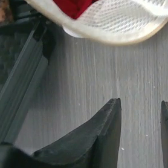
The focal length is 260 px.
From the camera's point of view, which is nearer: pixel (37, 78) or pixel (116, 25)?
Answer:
Pixel (116, 25) sits closer.
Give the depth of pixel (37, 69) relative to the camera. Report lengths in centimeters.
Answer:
I'd say 35.1 cm.
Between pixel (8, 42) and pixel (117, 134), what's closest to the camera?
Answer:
Pixel (117, 134) is the nearer one.
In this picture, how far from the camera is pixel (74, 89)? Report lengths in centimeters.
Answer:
Somewhere near 41.7 cm.
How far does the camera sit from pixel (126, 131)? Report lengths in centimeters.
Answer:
Depth: 37.0 cm.
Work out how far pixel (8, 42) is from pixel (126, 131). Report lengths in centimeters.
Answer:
About 21.4 cm, straight-line.
